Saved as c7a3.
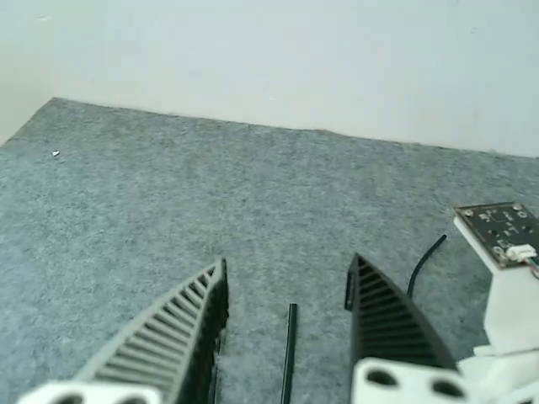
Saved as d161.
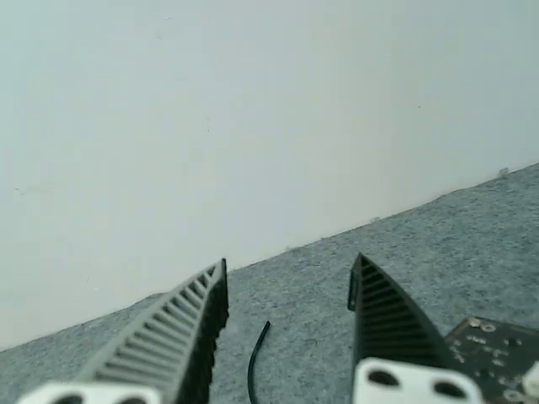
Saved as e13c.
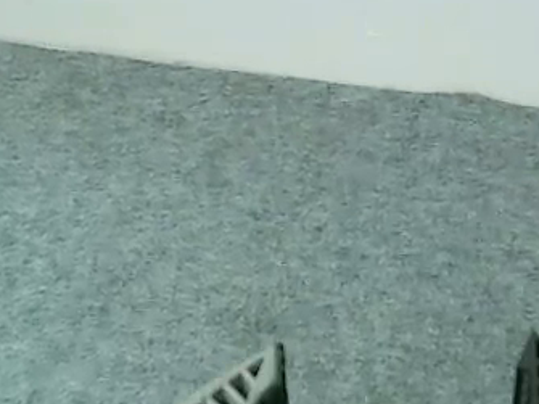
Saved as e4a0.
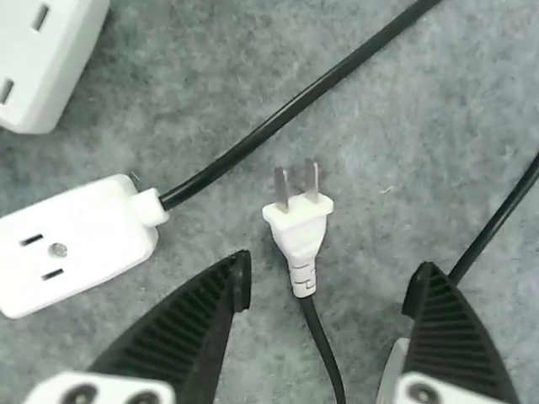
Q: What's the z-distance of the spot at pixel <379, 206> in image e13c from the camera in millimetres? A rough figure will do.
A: Approx. 385 mm.
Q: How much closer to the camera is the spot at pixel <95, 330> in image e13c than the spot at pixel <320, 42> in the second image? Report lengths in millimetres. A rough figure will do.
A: 86 mm.
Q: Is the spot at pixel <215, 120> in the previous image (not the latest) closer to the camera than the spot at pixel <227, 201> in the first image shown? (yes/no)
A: No.
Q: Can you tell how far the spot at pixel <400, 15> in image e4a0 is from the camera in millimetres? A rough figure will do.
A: Approx. 131 mm.
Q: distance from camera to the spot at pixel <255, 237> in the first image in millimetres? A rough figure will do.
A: Approx. 353 mm.
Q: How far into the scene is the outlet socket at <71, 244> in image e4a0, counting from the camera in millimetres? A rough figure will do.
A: Approx. 114 mm.
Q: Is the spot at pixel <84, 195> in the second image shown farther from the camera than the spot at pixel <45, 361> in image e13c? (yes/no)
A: Yes.
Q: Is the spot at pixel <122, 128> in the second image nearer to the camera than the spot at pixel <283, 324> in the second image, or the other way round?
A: The spot at pixel <283, 324> in the second image.
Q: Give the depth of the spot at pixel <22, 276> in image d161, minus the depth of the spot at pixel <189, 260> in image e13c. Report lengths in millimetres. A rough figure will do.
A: 75 mm.
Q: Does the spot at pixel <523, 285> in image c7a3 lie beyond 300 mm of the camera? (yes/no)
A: No.
